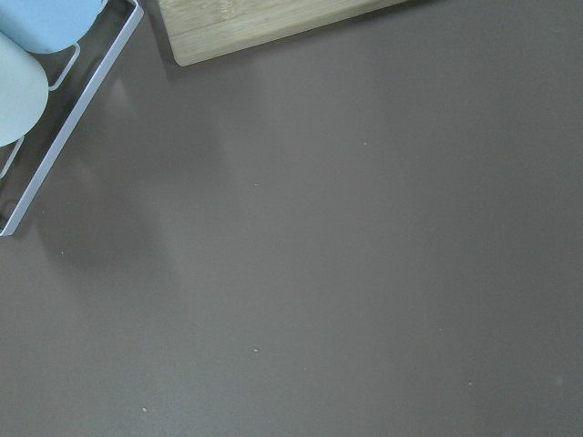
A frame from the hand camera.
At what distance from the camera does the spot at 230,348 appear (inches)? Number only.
14.4
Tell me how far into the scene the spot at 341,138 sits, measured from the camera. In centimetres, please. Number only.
36.2
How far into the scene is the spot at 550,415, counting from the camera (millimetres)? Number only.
369
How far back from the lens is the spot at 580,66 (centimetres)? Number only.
36.1
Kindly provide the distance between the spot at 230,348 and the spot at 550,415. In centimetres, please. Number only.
28.6
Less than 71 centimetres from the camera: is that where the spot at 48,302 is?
yep
